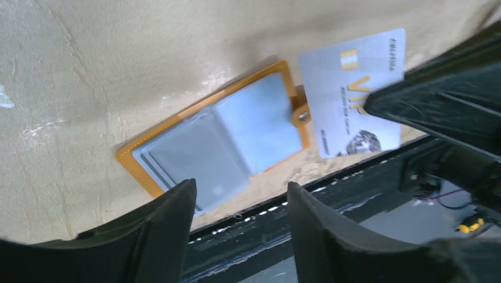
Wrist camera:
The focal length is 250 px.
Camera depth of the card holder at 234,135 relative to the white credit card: farther.
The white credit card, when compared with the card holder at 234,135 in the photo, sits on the right.
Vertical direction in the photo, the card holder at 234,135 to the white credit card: up.
